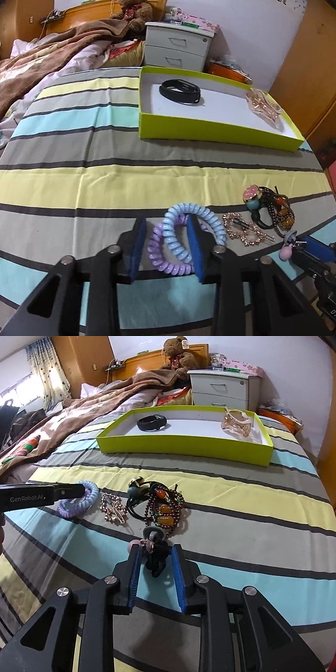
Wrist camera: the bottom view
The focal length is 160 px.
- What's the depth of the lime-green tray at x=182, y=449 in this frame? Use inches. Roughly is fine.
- 8 in.
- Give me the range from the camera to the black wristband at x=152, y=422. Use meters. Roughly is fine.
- 0.28 m.
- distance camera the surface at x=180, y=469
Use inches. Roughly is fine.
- 8 in.
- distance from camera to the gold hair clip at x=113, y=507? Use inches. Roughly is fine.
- 7 in.
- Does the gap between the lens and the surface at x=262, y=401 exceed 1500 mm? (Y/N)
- N.
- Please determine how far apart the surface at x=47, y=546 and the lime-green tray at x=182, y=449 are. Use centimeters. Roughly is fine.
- 22 cm.
